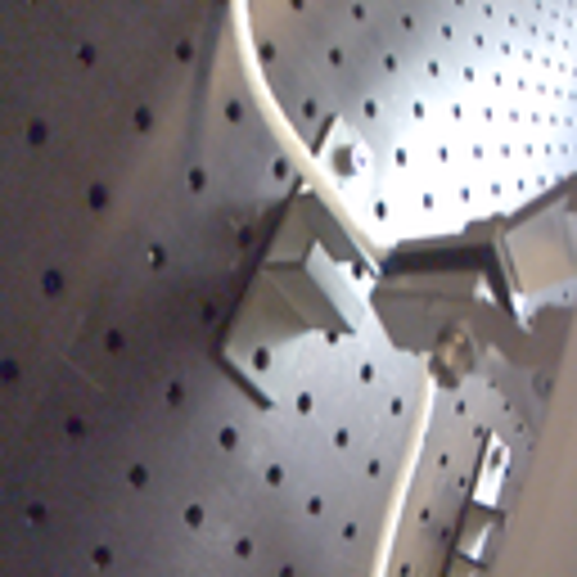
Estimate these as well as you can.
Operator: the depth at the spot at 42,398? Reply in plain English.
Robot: Roughly 12.9 cm from the viewpoint.
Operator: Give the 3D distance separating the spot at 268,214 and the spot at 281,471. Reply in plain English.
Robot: I'd say 7.5 cm.
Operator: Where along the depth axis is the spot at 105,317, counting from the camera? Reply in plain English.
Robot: I'd estimate 14.0 cm.
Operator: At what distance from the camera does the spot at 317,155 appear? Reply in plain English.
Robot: The camera is 18.4 cm from the spot at 317,155.
